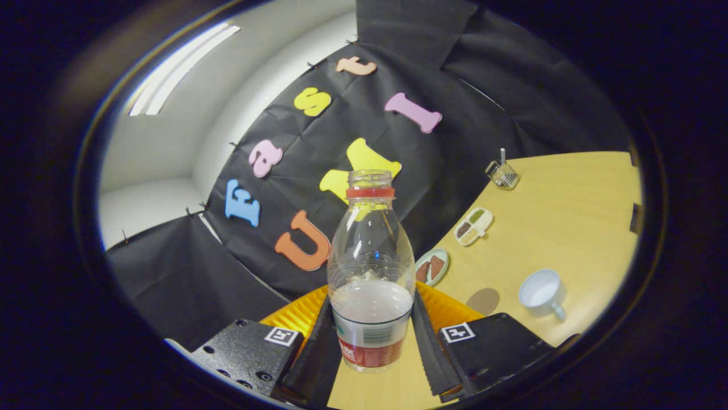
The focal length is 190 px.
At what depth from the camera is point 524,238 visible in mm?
370

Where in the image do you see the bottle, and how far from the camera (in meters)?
(371, 267), 0.098 meters

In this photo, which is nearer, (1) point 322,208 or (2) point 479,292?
(2) point 479,292

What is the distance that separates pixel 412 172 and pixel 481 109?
631 millimetres

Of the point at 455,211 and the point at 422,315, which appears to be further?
the point at 455,211

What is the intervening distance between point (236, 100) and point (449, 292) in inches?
77.74

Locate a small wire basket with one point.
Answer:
(501, 173)

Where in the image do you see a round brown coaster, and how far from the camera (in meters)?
(483, 300), 0.347 meters

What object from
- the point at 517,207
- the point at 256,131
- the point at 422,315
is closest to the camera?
the point at 422,315

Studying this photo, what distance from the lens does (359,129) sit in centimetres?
87.4

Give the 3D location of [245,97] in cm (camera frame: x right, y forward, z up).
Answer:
(-98.3, 94.7, 105.0)

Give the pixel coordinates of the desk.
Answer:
(569, 217)

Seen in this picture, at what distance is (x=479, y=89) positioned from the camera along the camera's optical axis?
2.307ft

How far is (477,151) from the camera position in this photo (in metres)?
0.797

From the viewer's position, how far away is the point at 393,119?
83.8 cm

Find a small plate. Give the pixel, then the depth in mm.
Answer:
(431,267), 634 mm

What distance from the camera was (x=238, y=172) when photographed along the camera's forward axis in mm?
984

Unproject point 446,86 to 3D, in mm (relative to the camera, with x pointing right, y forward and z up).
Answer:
(446, 760, 826)

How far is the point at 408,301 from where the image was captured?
102 mm

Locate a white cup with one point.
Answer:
(543,292)

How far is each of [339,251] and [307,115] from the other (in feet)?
3.572

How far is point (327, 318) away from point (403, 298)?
0.163 ft

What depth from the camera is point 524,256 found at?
33.2cm
